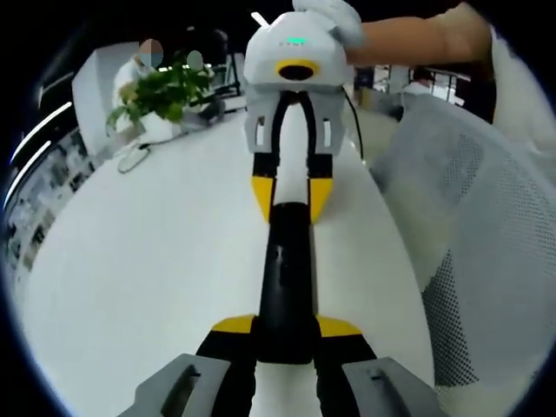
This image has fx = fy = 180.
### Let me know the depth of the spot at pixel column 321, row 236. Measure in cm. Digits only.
17.9

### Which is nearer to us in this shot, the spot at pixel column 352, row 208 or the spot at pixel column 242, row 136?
spot at pixel column 352, row 208

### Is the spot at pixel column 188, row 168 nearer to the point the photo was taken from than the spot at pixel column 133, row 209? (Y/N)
N

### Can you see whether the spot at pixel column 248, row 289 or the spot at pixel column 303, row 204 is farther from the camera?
spot at pixel column 303, row 204

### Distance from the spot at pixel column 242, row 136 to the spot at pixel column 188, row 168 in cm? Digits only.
16.3

